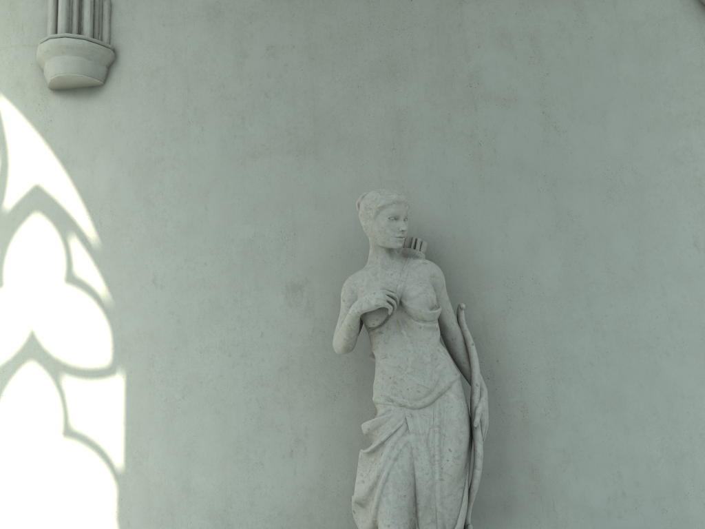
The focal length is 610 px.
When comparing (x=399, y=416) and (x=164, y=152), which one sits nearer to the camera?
(x=399, y=416)

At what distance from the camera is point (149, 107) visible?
14.2 feet

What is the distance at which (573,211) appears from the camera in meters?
3.92

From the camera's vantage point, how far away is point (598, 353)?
12.3ft

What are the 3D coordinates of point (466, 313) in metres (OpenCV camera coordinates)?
(0.72, 0.31, 3.88)

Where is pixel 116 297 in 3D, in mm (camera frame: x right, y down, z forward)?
(-1600, 221, 4130)

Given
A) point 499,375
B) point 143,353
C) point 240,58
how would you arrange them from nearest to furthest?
point 499,375
point 143,353
point 240,58

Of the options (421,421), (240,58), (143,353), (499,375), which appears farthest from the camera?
(240,58)

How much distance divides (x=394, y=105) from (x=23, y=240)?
275 centimetres

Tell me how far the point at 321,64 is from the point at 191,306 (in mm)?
1890

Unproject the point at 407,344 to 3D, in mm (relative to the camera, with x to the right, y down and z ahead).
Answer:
(299, 438, 3331)

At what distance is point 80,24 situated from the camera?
4365 mm

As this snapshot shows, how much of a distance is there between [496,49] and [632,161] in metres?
1.17

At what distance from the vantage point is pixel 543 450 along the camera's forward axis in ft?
12.1

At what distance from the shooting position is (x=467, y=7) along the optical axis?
4219mm

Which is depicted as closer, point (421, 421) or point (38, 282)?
point (421, 421)

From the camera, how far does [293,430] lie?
3.87 meters

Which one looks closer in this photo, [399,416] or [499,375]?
[399,416]

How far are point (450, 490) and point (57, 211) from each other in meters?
3.20

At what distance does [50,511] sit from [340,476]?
190cm

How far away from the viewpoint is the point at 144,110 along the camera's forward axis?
434cm

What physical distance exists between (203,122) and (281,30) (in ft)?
2.82

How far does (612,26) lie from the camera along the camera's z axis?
409 centimetres
